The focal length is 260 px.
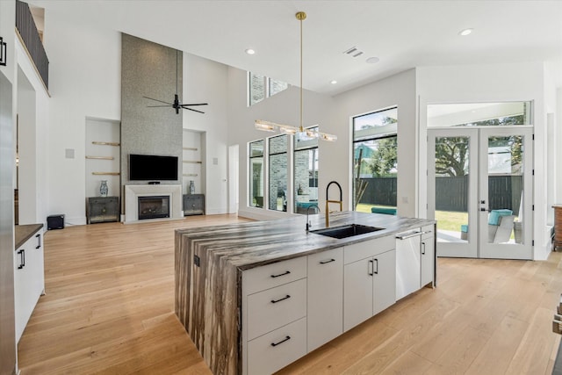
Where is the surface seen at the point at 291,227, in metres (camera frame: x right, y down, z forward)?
(0.10, 0.40, 2.55)

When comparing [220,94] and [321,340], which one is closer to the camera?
[321,340]

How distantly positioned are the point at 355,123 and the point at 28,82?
6737 millimetres

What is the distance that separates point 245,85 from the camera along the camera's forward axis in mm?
9203

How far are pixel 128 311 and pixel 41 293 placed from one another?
1.15 metres

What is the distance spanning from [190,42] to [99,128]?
6.12 m

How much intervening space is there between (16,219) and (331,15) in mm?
7578

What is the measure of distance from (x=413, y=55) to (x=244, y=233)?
3889mm

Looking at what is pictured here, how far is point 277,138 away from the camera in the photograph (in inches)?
311

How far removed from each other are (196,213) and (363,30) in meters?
8.00

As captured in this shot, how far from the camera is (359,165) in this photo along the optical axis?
5598mm

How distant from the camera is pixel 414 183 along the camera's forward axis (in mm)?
4520

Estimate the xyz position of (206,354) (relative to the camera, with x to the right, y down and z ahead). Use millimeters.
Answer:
(-521, 1172, 1822)

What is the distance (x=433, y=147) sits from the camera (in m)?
4.52

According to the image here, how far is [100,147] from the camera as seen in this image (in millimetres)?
7930

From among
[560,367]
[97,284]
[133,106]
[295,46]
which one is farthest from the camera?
[133,106]

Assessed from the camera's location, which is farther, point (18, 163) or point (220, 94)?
point (220, 94)

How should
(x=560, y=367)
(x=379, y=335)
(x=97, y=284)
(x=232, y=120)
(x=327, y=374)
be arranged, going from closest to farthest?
(x=560, y=367)
(x=327, y=374)
(x=379, y=335)
(x=97, y=284)
(x=232, y=120)

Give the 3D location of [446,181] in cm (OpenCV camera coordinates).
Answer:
(289, -11, 452)

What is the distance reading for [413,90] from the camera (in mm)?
4543

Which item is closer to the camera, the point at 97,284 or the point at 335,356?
the point at 335,356

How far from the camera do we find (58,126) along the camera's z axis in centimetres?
710

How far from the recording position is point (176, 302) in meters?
2.43
